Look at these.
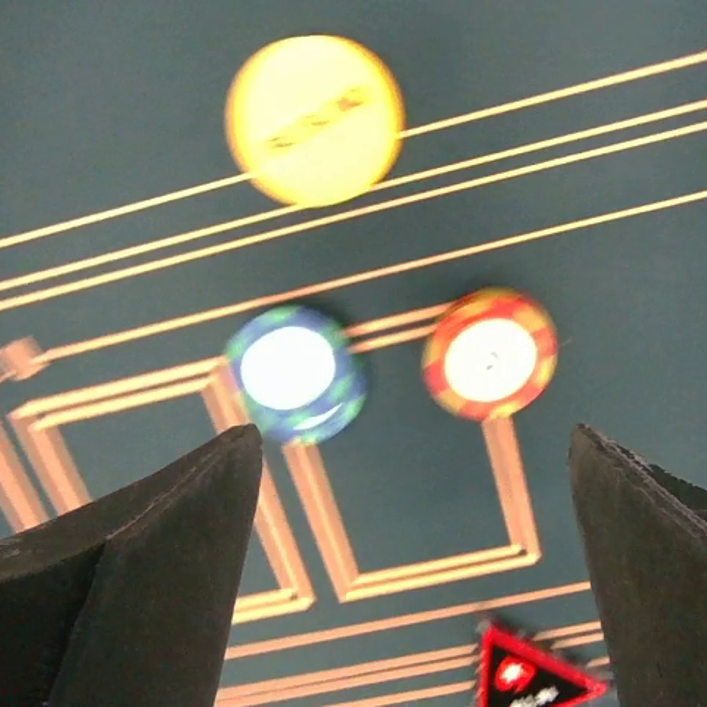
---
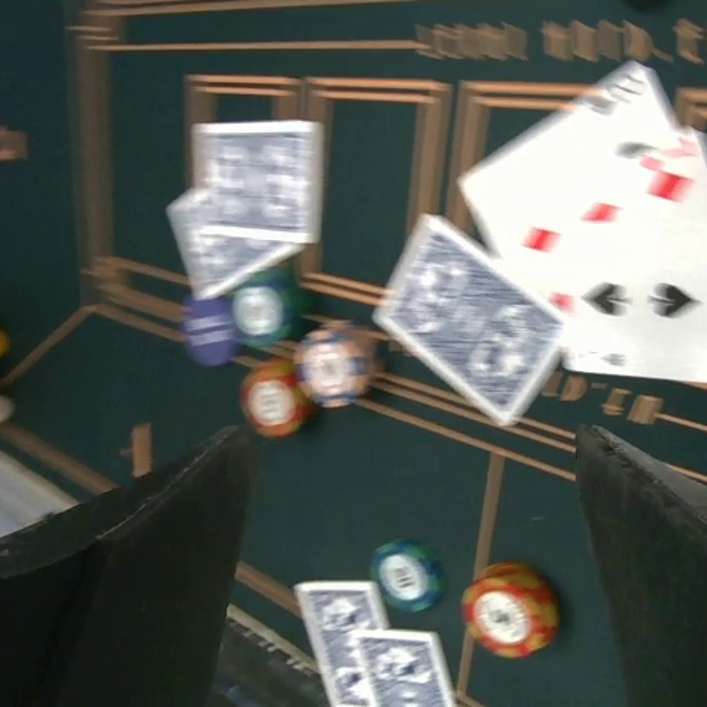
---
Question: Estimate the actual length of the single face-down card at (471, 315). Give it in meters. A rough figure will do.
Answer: 0.09 metres

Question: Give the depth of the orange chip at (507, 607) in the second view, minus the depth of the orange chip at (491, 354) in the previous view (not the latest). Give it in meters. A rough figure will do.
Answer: 0.09 metres

